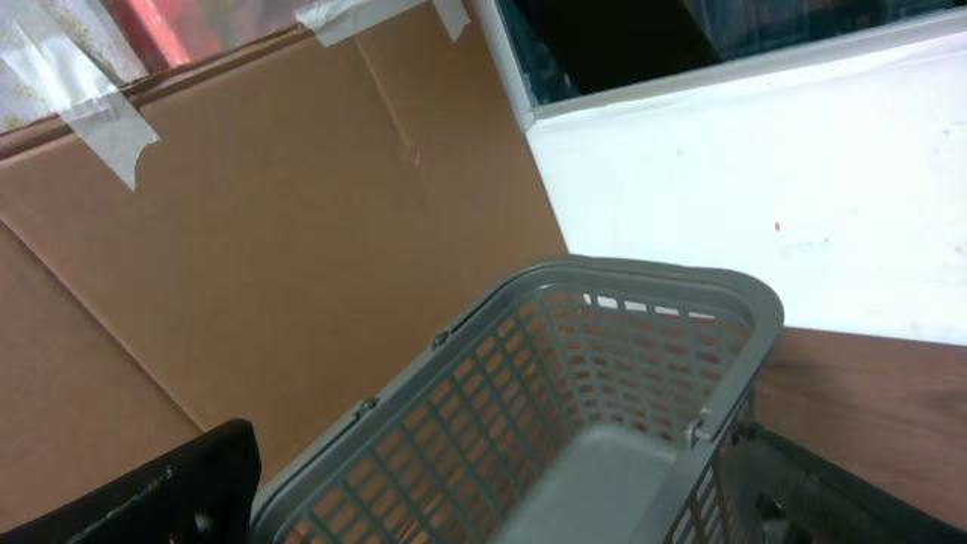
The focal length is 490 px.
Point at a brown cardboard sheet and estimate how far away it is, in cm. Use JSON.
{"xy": [337, 206], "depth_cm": 57.2}
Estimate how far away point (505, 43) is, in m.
0.752
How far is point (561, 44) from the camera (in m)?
0.723
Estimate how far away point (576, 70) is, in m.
0.731
